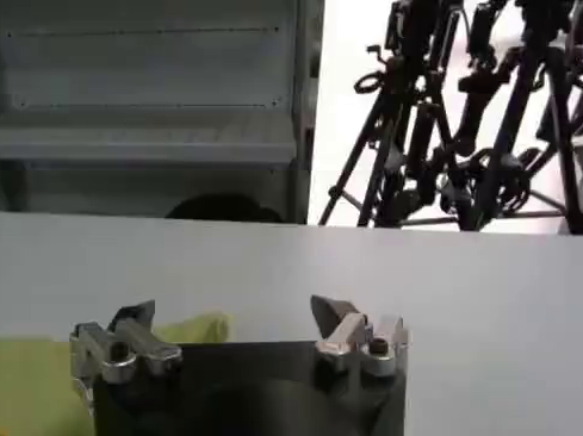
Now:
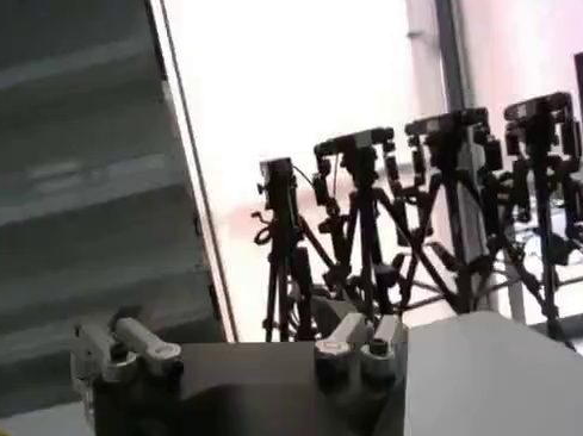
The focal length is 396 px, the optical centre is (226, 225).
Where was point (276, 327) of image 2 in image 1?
[345, 196]
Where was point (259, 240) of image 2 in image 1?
[360, 86]
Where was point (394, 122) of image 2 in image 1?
out of view
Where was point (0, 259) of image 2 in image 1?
[45, 40]
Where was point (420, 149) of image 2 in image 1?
out of view
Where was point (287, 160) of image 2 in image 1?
out of view
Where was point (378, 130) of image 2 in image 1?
out of view
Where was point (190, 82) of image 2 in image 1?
out of view
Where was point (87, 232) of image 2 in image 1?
[152, 29]
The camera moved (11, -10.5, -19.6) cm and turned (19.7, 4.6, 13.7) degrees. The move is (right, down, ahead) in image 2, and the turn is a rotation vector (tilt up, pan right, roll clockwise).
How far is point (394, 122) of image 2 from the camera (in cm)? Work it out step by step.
In image 1: out of view, so can't triangulate
Estimated depth ≈ 162.8 cm
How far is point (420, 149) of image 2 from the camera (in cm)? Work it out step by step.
In image 1: out of view, so can't triangulate
Estimated depth ≈ 136.1 cm
